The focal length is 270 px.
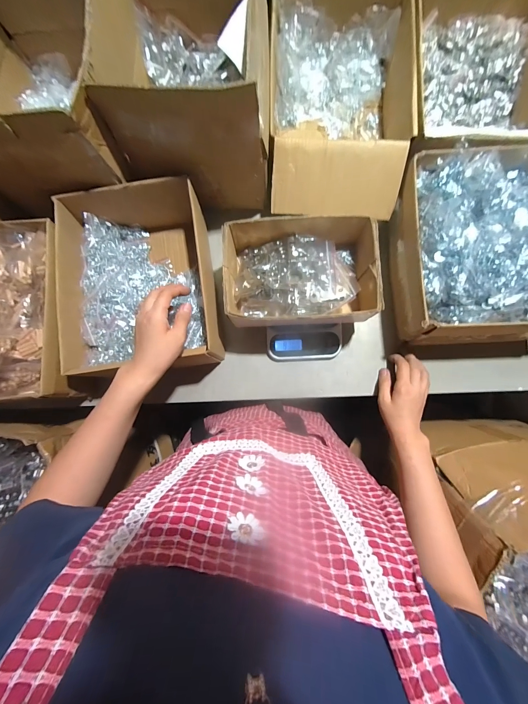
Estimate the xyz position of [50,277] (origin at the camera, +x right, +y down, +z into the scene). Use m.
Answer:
(-0.354, -0.123, 0.444)

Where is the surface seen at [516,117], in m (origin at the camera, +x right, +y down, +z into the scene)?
(0.514, -0.479, 0.547)

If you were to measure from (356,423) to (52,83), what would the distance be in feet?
3.91

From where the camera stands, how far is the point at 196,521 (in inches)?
7.81

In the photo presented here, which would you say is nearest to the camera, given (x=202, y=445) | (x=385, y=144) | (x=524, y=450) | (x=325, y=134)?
(x=202, y=445)

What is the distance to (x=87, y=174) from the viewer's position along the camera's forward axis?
0.49 metres

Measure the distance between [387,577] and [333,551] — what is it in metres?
0.04

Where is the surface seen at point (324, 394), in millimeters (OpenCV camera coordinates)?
(119, 83, 524)

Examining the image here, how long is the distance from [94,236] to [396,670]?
0.66 meters

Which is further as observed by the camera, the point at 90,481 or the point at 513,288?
the point at 513,288

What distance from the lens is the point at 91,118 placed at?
0.38 meters

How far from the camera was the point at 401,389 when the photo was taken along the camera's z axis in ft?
1.55

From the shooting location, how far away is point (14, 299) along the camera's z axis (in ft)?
1.50

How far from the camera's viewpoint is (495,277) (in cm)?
40.3

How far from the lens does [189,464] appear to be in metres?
0.28

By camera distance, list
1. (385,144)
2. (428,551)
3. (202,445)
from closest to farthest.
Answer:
(202,445) < (428,551) < (385,144)

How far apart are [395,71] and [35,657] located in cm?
90.7

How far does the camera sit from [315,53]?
55.7cm

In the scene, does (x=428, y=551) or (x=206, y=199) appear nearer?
(x=428, y=551)

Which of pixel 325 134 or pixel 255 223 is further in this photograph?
pixel 325 134

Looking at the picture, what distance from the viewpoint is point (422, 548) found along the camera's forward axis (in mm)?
379

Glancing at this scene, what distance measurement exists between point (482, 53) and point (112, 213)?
0.80m

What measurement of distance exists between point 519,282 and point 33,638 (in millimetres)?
621
